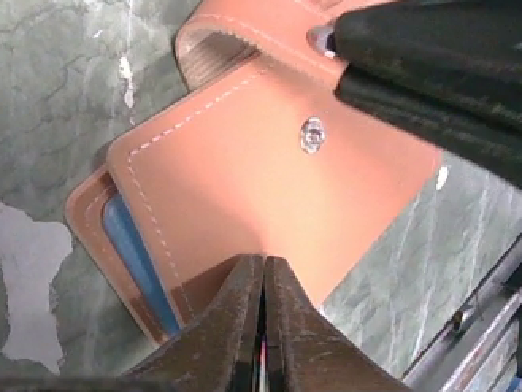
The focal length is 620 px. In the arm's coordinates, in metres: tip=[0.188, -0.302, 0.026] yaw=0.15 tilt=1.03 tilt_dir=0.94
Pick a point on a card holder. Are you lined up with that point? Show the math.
Card holder: pixel (257, 165)
Where the gripper would land if lowered vertically: (216, 256)
Offset right in the image: about -0.006 m (as if seen from straight overhead; perspective puts the point's pixel right of the landing spot)
Offset up in the image: about 0.027 m
Image right, in the arm's axes = (cos(yaw), sin(yaw)) = (cos(0.15), sin(0.15)) = (0.989, 0.149)
Image up, in the arm's axes = (-sin(yaw), cos(yaw)) = (-0.149, 0.989)
Move = offset right * image right + offset up * image up = -0.006 * (0.989, 0.149) + 0.027 * (-0.149, 0.989) = (-0.010, 0.026) m
Goal = tip + move = (0.188, -0.302) + (-0.010, 0.026) = (0.178, -0.276) m
Length of the move = sqrt((-0.010)^2 + 0.026^2) = 0.028 m
Lined up (within 0.02 m)? 0.028 >= 0.02, so no
